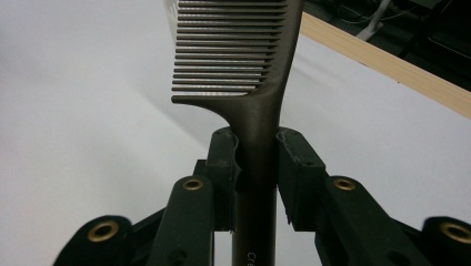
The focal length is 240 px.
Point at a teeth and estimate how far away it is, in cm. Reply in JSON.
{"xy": [229, 29], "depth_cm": 9.5}
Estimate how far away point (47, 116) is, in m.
0.264
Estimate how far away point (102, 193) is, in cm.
22.1
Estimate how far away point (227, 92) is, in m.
0.097
